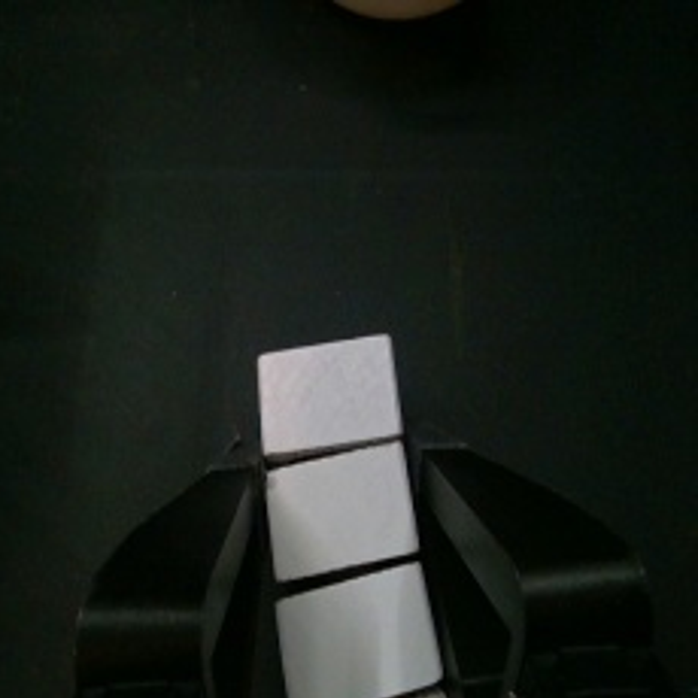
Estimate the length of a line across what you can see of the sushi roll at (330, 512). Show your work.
True span ≈ 3.3 cm
Endpoints: (270, 526), (407, 496)
Span in pixels = √((407 − 270)² + (526 − 496)²) = 140 px
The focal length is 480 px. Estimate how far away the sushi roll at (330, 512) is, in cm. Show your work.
Distance from the camera = focal length × true span ÷ span in pixels = 480 × 3.3 ÷ 140 = 11.3 cm
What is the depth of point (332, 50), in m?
0.182
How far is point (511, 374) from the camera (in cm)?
14.9
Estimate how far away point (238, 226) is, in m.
0.171
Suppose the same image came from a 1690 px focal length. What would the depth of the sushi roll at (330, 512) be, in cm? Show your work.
Distance from the camera = focal length × true span ÷ span in pixels = 1690 × 3.3 ÷ 140 = 39.8 cm
